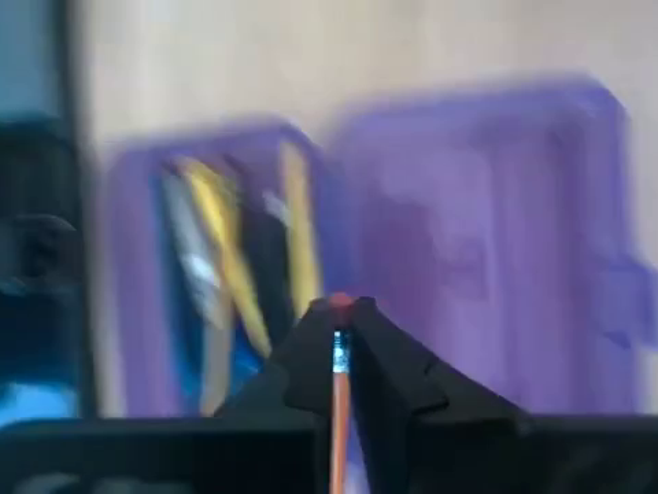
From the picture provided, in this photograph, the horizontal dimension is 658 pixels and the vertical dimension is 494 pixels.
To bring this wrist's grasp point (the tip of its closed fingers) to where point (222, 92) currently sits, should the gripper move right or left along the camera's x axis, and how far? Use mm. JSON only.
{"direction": "left", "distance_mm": 69}

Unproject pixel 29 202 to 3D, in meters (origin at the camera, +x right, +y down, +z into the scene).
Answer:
(-0.198, -0.029, 0.278)

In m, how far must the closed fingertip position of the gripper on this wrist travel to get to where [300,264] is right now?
0.153

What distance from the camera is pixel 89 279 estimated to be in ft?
1.014

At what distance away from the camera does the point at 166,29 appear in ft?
0.907

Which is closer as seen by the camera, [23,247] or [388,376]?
[388,376]

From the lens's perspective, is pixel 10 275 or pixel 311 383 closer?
pixel 311 383

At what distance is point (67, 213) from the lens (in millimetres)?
297

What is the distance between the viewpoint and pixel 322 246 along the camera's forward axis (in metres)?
0.260

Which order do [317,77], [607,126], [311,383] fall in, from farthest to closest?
[317,77], [607,126], [311,383]

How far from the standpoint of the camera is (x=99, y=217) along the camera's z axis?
0.302m

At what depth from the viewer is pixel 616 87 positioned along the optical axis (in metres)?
0.217

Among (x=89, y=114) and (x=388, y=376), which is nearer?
(x=388, y=376)

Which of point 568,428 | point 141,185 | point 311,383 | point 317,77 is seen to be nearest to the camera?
point 568,428

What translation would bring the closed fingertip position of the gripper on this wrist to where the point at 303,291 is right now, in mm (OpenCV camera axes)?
(-19, 8, 152)

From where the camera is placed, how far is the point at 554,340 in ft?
0.765

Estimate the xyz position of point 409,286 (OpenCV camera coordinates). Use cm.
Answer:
(4.4, 2.2, 25.0)

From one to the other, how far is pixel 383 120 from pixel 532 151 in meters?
0.078

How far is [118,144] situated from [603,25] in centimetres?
28.6

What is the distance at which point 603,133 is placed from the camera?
22.0 centimetres

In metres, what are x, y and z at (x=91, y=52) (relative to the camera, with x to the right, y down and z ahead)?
(-0.164, -0.134, 0.293)

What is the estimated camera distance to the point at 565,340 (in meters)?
0.232

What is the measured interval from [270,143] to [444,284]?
12.9 cm

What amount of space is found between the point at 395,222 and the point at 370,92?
73mm

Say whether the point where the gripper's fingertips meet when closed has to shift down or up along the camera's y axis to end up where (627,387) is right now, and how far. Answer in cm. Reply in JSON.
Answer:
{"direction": "down", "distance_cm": 5.1}

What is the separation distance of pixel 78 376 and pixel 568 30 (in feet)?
1.216
